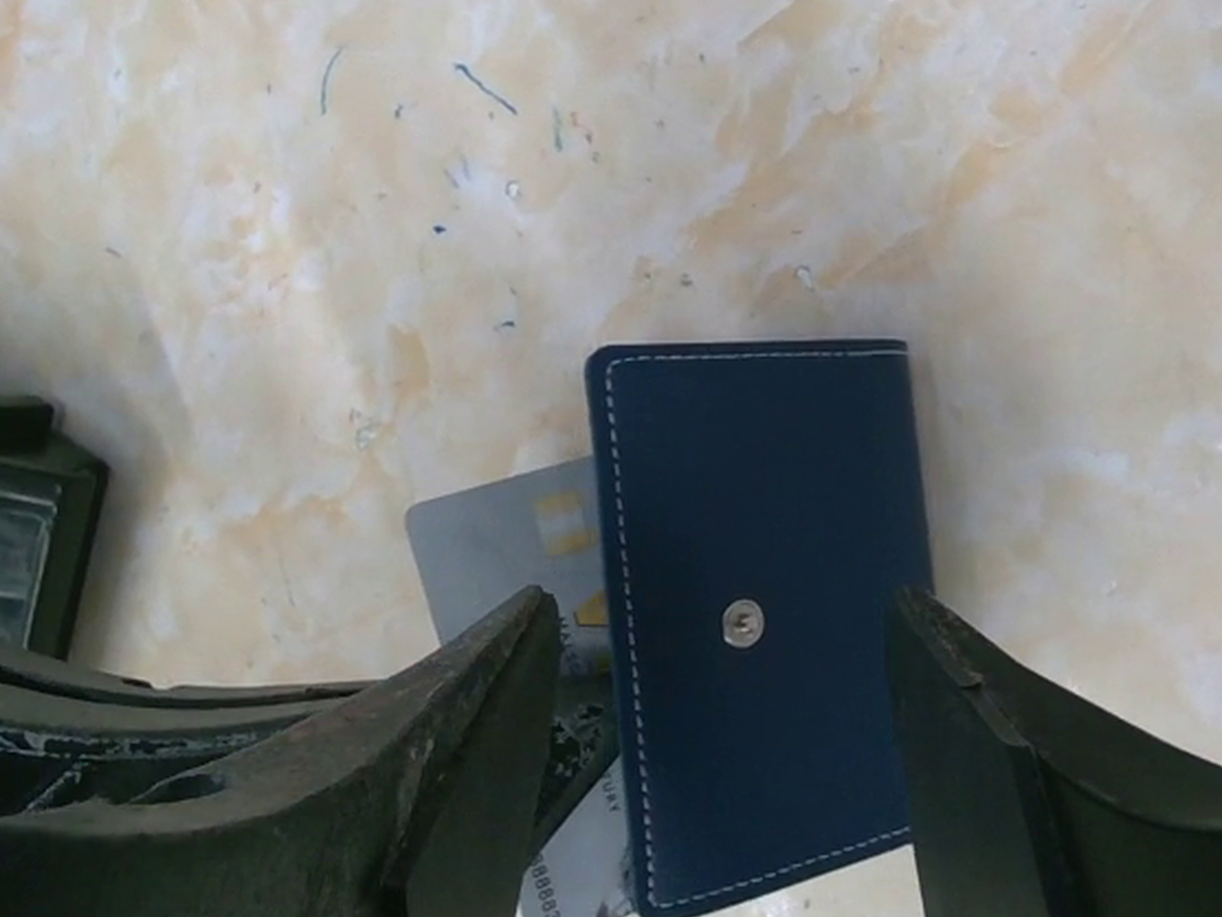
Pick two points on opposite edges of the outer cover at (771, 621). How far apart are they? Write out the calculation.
Actual span ≈ 9.8 cm
Edge pixels: (747, 344), (795, 881)
Span in pixels = √((795 − 747)² + (881 − 344)²) = 539 px
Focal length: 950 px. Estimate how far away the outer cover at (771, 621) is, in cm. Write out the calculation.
Depth = focal length × actual span ÷ span in pixels = 950 × 9.8 ÷ 539 = 17.3 cm
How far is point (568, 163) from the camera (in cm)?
24.3
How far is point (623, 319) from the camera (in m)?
0.24
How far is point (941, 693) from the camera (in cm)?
11.2
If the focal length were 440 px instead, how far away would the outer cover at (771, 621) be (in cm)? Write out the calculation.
Depth = focal length × actual span ÷ span in pixels = 440 × 9.8 ÷ 539 = 8.0 cm
